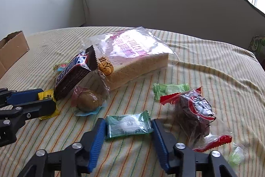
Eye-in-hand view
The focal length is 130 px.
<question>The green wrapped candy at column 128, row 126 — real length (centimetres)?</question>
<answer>Approx. 4.2 centimetres.</answer>
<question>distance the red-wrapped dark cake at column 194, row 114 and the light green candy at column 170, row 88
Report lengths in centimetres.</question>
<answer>Approx. 6.0 centimetres.</answer>
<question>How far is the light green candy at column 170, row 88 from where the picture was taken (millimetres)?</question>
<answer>Approx. 148 millimetres.</answer>
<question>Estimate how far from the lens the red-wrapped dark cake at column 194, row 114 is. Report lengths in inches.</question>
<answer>Approx. 3.6 inches.</answer>
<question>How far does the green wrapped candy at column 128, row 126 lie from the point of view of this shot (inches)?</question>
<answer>Approx. 4.6 inches.</answer>
